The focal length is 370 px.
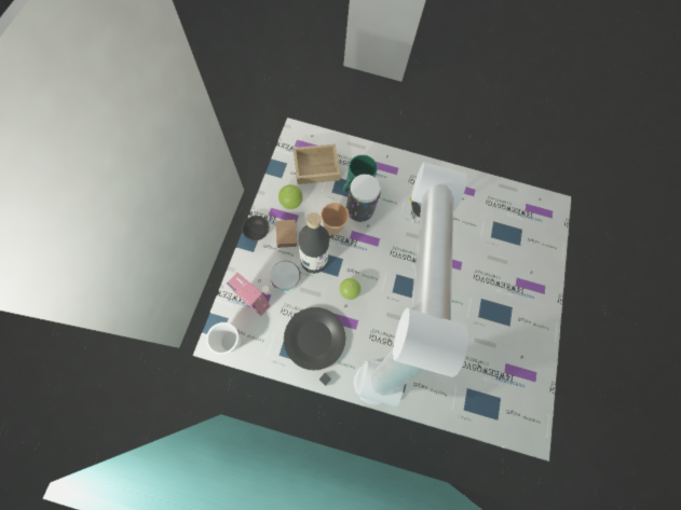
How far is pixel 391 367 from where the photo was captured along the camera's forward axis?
26.39 inches

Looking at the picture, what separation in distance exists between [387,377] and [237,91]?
188.4cm

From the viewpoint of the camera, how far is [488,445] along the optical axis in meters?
1.574

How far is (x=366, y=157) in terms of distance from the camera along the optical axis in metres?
1.107

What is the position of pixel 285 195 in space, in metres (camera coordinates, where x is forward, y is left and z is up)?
(1.058, 0.157, 0.169)

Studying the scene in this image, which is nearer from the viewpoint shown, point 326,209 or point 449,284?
point 449,284

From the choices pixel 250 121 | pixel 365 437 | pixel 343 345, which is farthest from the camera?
pixel 250 121

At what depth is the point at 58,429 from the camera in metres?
1.487

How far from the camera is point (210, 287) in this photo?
1.706m

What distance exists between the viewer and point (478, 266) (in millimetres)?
1097

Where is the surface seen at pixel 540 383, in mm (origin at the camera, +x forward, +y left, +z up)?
(1004, -538, -347)

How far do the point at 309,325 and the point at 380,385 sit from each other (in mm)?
299

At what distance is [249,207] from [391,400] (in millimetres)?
1285

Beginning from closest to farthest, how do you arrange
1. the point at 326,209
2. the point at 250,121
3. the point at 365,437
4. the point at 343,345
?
the point at 343,345 → the point at 326,209 → the point at 365,437 → the point at 250,121

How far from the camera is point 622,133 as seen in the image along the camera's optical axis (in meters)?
2.138

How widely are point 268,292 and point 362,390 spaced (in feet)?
1.210

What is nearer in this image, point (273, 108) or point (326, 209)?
point (326, 209)

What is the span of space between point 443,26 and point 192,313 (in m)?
2.220

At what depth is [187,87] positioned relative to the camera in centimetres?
110.3

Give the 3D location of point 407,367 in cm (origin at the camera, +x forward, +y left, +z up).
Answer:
(60.7, -10.9, -18.3)

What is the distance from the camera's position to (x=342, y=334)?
0.993 meters

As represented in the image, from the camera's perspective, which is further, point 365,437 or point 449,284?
point 365,437

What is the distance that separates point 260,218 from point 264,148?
3.281ft
